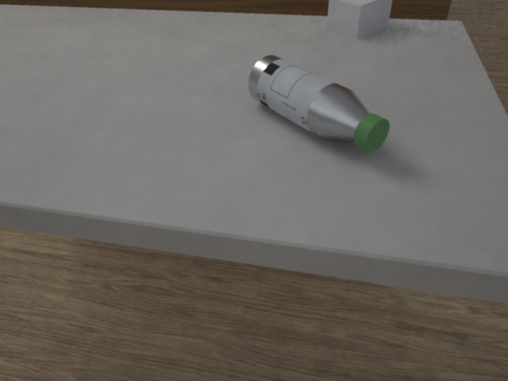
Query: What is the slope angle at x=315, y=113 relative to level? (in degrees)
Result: approx. 72°
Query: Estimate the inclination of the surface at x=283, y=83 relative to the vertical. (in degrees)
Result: approx. 44°
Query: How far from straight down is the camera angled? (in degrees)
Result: approx. 50°
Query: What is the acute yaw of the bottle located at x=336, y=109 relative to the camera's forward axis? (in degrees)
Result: approx. 36°
